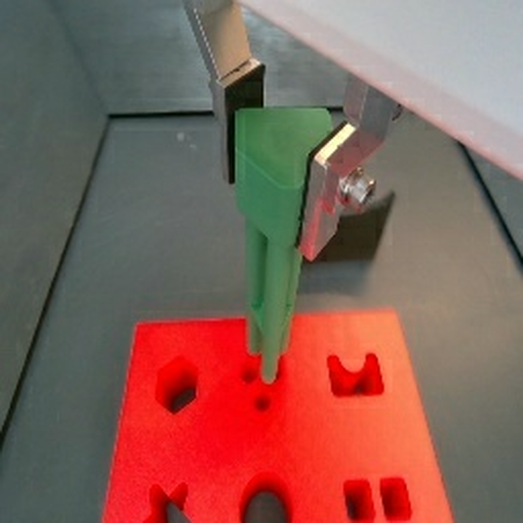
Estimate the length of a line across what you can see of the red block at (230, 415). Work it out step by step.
Physical size ≈ 22.6 cm
Edge pixels: (121, 415), (423, 415)
Size in pixels = 423 - 121 = 302 px
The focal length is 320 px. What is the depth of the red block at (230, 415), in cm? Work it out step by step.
Distance from the camera = focal length * physical size / size in pixels = 320 * 22.6 / 302 = 23.9 cm
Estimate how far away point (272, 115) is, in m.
0.14
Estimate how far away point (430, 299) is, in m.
0.34
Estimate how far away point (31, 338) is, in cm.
31.7
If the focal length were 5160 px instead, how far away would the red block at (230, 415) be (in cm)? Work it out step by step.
Distance from the camera = focal length * physical size / size in pixels = 5160 * 22.6 / 302 = 386.1 cm
